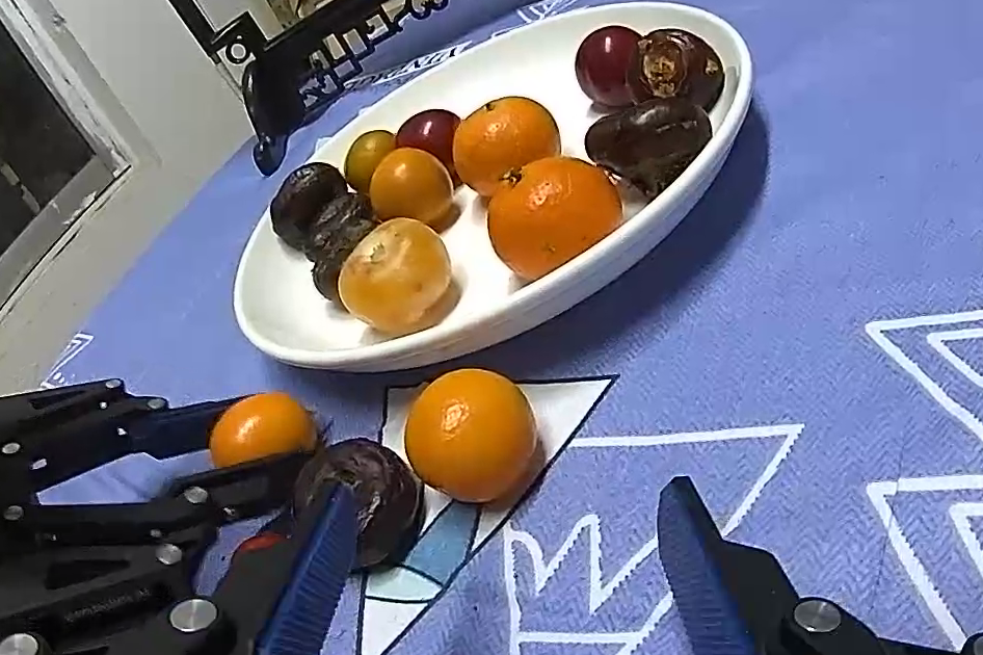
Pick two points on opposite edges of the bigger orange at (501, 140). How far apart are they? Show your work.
Real span: about 4.7 cm
Opposite edges: (455, 169), (548, 111)
Span in pixels = sqrt((548 - 455)^2 + (169 - 111)^2) = 110 px
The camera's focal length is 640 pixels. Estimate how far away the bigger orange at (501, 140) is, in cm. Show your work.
Depth = focal length * real span / span in pixels = 640 * 4.7 / 110 = 27.3 cm
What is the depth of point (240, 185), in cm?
54.8
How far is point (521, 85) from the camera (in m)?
0.357
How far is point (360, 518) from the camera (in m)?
0.170
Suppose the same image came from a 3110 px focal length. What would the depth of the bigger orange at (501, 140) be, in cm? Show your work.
Depth = focal length * real span / span in pixels = 3110 * 4.7 / 110 = 132.9 cm
